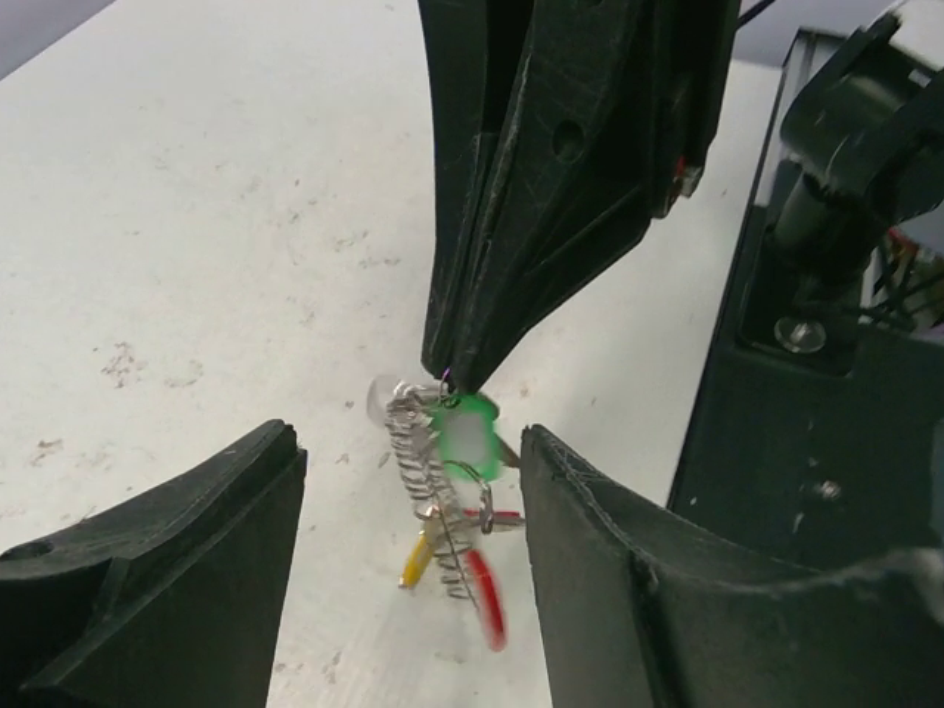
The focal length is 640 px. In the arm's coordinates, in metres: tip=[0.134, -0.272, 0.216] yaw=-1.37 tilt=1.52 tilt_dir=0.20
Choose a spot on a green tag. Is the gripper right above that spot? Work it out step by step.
Green tag: at (465, 413)
Going straight down, the gripper lands at: (431, 640)
Offset right in the image ≈ 0.015 m
Offset up in the image ≈ 0.030 m
Image right, in the arm's axes = (cos(yaw), sin(yaw)) = (cos(-1.37), sin(-1.37)) = (0.199, -0.980)
Image up, in the arm's axes = (-sin(yaw), cos(yaw)) = (0.980, 0.199)
Move = offset right × image right + offset up × image up = 0.015 × (0.199, -0.980) + 0.030 × (0.980, 0.199) = (0.032, -0.009) m
Target = tip + move = (0.134, -0.272) + (0.032, -0.009) = (0.166, -0.281) m
Distance to move = √(0.032² + (-0.009)²) = 0.033 m
Lined up (within 0.02 m)? 0.033 ≥ 0.02, so no
